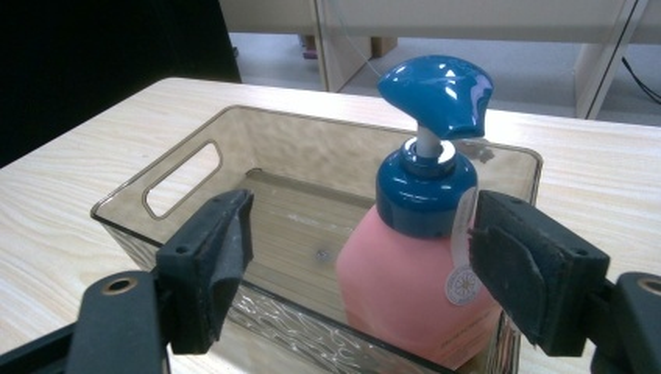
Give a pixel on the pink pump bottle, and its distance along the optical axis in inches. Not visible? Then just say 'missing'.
x=413, y=289, 5.1 inches
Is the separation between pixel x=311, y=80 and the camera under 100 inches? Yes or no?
Yes.
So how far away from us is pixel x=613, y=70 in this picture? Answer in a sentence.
It's about 50.5 inches away.
